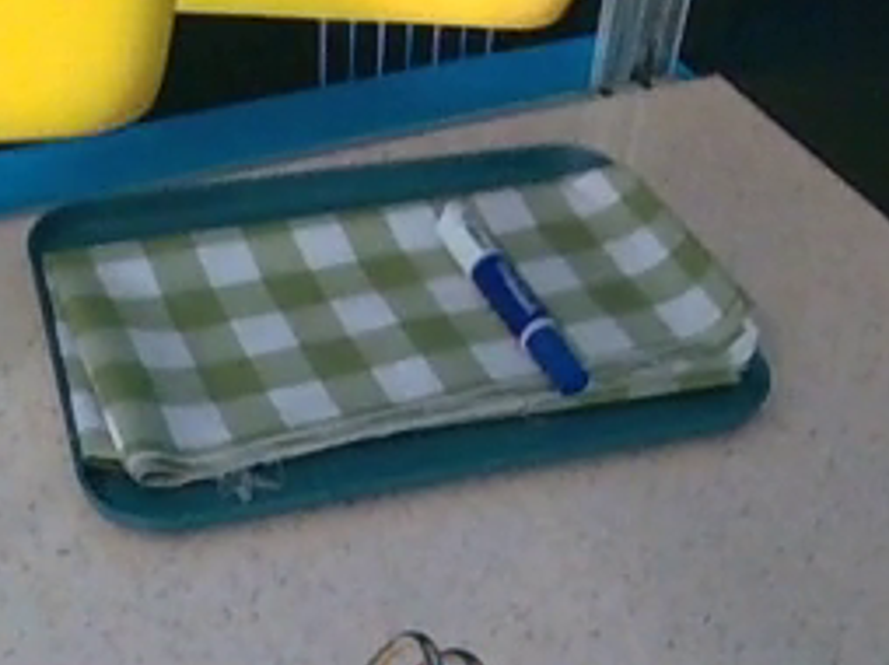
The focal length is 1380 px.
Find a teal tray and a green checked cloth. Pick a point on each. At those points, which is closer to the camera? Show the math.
Teal tray: at (362, 467), depth ≈ 56.8 cm
Green checked cloth: at (330, 313), depth ≈ 63.0 cm
Depths: 56.8 < 63.0
Answer: teal tray
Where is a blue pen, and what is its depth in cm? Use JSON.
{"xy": [519, 302], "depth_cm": 62.3}
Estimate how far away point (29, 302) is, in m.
0.631
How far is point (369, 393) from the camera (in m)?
0.594
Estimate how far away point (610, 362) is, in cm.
61.9
